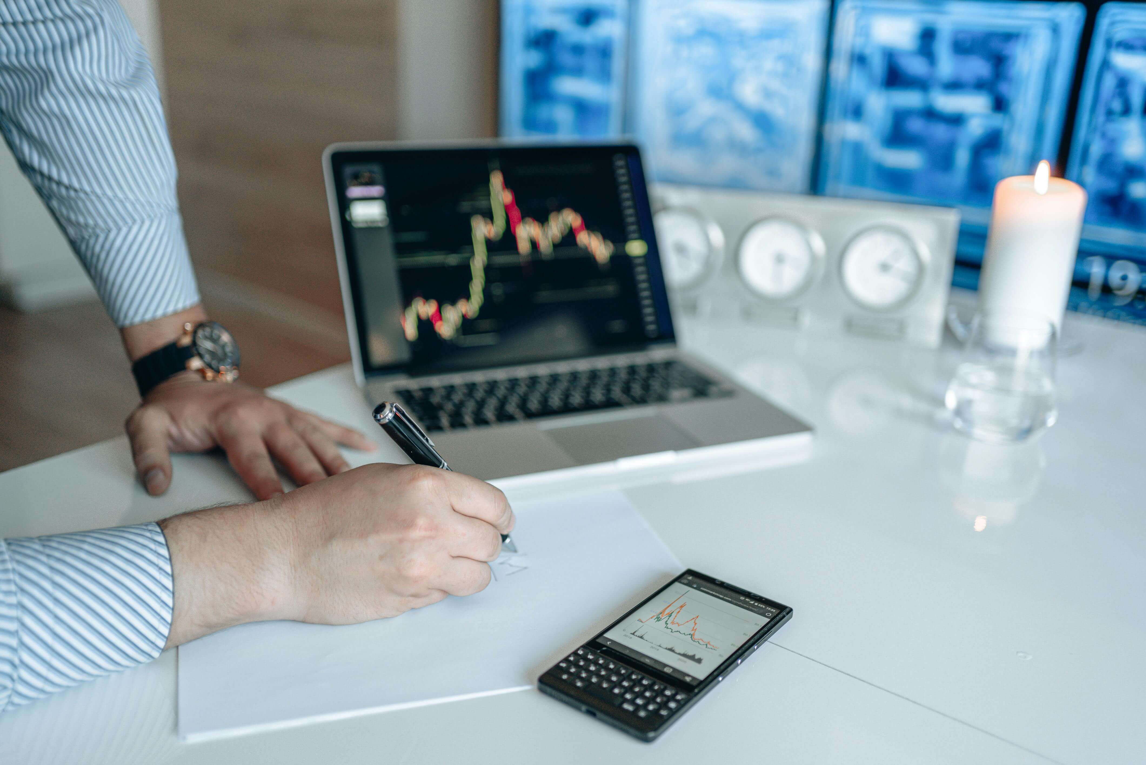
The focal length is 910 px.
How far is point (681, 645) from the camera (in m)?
0.595
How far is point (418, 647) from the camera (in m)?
0.610
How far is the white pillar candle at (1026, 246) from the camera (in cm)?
114.8
